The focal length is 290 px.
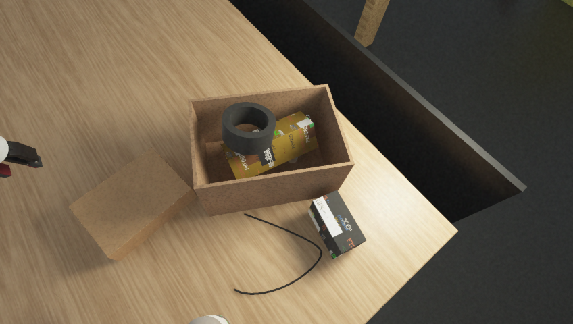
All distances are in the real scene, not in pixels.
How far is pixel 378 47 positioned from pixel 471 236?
1284 mm

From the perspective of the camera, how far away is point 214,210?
63.2cm

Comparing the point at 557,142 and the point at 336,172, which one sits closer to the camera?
the point at 336,172

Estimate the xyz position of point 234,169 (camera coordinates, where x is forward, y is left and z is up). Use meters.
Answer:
(0.618, 0.110, -0.017)

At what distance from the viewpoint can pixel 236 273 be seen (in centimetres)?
61.1

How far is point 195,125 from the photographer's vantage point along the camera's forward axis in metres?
0.605

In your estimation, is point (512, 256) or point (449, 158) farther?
point (512, 256)

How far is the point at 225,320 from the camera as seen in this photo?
20.88 inches

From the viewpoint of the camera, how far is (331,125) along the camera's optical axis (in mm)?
637

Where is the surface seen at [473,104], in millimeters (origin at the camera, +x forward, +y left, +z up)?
(1776, -1144, 350)

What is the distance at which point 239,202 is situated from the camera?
0.614m

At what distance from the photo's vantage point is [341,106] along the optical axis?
996 millimetres

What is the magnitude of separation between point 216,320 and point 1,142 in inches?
17.59

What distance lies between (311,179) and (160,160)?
34.6 cm

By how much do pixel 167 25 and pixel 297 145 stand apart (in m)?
0.633

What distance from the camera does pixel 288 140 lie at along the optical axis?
0.632m

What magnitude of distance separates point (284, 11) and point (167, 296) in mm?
894

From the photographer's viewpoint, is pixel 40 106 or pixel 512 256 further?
pixel 512 256

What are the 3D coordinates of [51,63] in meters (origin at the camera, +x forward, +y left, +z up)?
(0.826, 0.671, 0.282)

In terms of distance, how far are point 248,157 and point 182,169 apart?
0.198 m

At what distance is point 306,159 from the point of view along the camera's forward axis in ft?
2.429

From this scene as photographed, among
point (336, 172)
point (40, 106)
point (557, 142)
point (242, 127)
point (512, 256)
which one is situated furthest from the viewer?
point (557, 142)

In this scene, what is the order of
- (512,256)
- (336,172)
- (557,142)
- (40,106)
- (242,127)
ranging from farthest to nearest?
(557,142) → (512,256) → (40,106) → (242,127) → (336,172)
